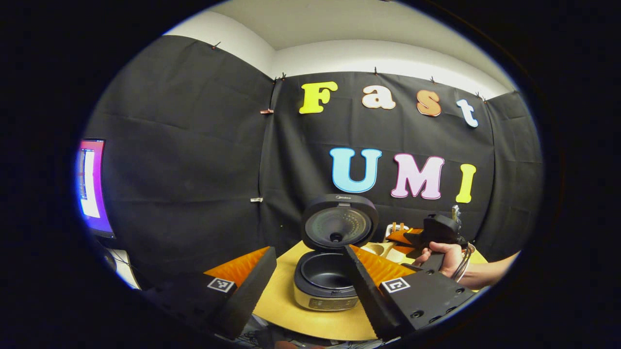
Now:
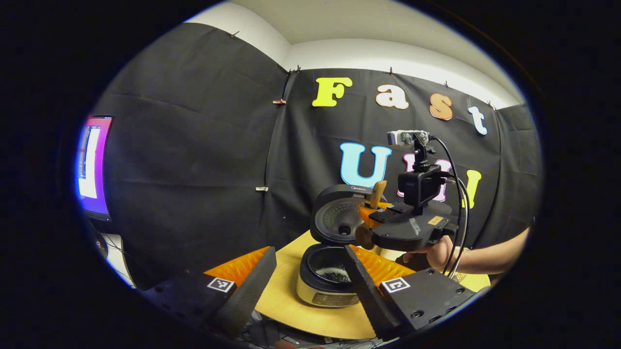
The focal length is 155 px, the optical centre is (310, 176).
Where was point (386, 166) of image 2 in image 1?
[378, 168]
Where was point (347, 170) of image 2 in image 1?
[339, 175]
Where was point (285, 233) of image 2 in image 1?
[283, 240]
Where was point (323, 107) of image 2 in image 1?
[311, 114]
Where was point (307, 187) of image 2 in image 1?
[301, 195]
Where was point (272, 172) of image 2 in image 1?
[265, 183]
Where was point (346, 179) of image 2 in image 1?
[338, 184]
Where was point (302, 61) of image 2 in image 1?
[288, 68]
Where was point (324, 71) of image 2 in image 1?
[309, 77]
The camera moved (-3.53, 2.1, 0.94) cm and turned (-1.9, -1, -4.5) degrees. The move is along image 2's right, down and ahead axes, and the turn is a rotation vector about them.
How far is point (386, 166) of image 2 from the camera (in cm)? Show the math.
Match in image 1: (378, 168)
Lens distortion: too large to triangulate
Depth by eye ≈ 90.7 cm
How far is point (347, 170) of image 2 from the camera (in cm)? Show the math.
Match in image 1: (339, 175)
Lens distortion: small
With the camera's turn undone = (339, 175) rotated by (1.9, 1, 4.5) degrees = (342, 172)
Parallax in x = 342 - 347 = -5 px, too small to triangulate
Depth by eye ≈ 99.8 cm
